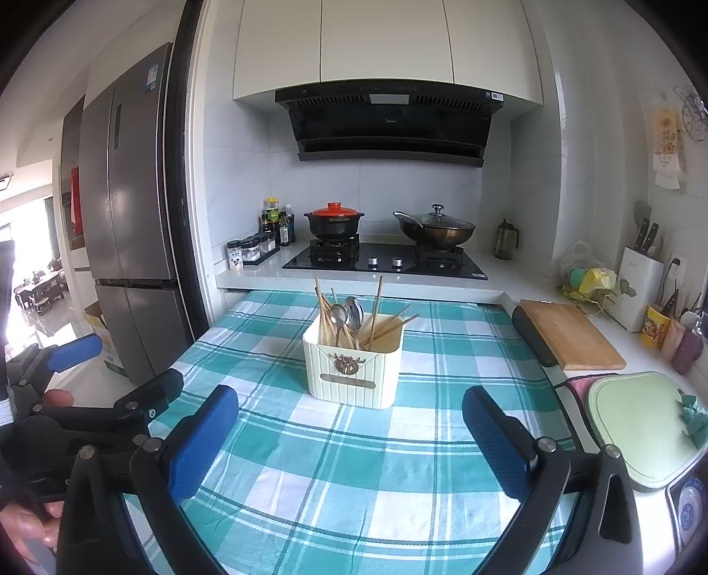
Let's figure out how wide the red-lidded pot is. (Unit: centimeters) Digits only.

20.3

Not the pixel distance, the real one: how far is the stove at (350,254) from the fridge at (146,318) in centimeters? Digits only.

103.0

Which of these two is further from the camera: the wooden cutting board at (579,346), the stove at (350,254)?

stove

